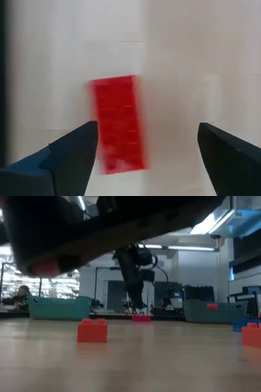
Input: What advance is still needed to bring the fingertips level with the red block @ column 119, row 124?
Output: 20 mm
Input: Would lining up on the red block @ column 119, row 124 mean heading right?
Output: nope
